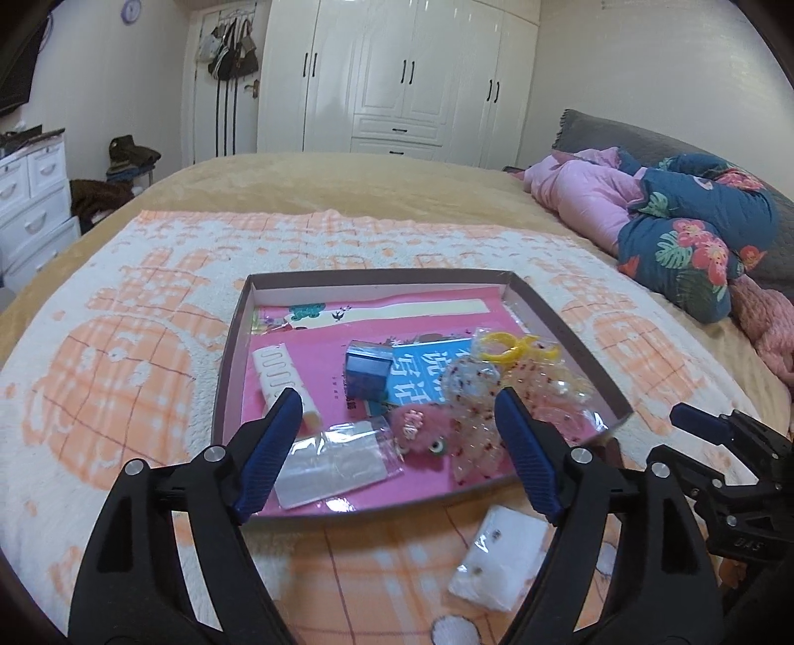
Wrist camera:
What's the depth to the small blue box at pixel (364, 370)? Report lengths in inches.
7.6 inches.
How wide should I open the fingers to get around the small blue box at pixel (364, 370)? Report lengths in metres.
0.029 metres.
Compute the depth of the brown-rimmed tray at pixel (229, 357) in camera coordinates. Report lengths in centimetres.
19.3 centimetres.
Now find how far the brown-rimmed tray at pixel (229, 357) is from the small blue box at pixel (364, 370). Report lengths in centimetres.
9.9 centimetres.
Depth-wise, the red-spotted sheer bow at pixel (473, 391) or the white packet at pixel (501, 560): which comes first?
The white packet.
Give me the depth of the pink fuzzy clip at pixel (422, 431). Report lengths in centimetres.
17.6 centimetres.
